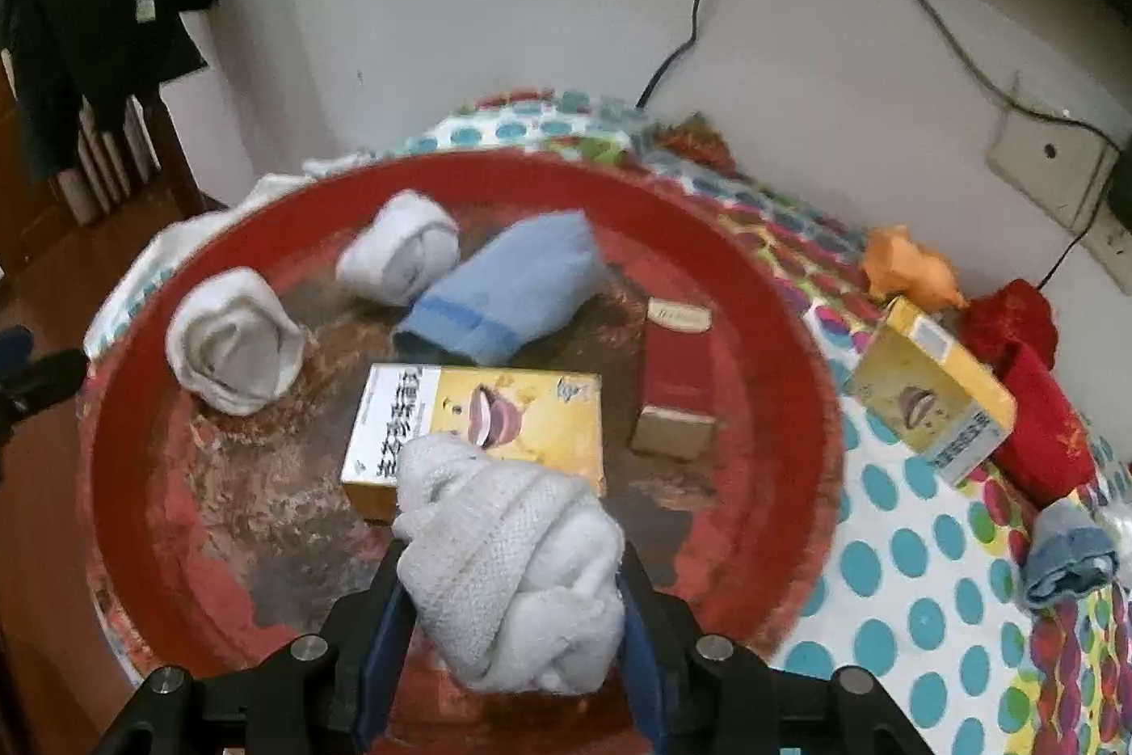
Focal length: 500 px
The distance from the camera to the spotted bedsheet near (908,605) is 0.151m.
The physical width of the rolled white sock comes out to 0.046m.
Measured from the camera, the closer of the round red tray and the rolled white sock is the rolled white sock.
